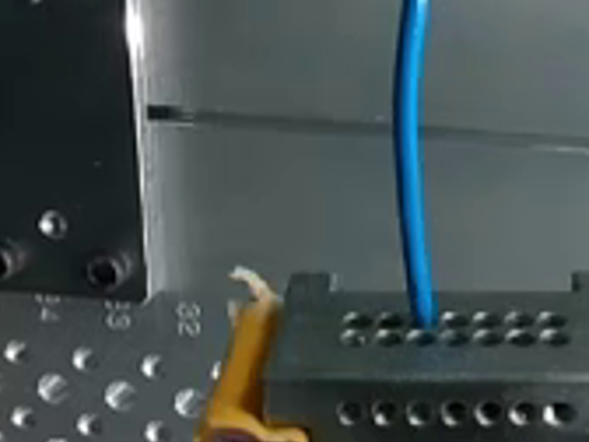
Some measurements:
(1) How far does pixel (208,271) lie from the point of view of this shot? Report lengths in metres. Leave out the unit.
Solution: 0.281
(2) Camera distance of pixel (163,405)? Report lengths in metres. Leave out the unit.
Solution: 0.298
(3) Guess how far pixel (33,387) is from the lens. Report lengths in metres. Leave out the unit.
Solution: 0.309
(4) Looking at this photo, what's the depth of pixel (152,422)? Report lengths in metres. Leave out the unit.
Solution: 0.301
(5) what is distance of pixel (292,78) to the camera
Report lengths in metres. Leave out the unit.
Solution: 0.257
